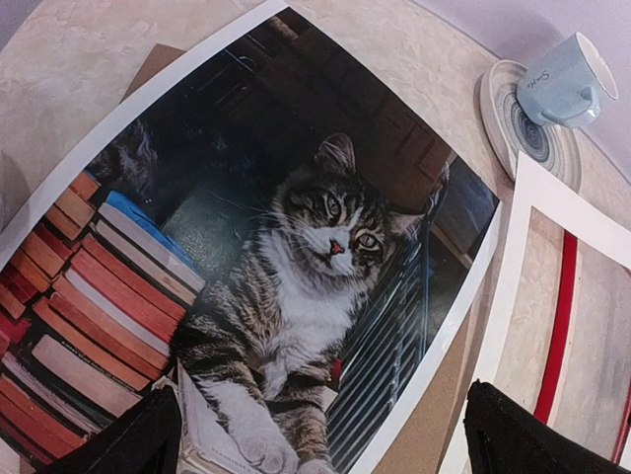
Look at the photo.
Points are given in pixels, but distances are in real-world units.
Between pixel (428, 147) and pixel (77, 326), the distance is 296 mm.
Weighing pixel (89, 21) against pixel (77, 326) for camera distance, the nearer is pixel (77, 326).
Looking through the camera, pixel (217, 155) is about 219 mm away.
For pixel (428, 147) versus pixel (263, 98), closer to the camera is pixel (263, 98).
